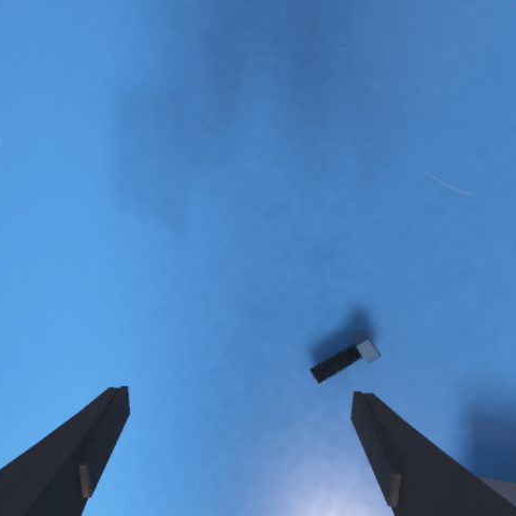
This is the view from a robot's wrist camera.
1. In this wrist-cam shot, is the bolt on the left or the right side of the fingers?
Right.
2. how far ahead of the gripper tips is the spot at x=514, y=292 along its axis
7.5 cm.
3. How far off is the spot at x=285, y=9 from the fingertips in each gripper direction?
Right by 2.5 cm / up by 16.5 cm / forward by 13.9 cm.
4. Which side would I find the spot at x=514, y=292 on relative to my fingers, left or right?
Right.
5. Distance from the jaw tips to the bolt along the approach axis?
7.2 cm.
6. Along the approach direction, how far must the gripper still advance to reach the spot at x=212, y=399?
9.0 cm.
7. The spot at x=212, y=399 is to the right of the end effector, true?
No.
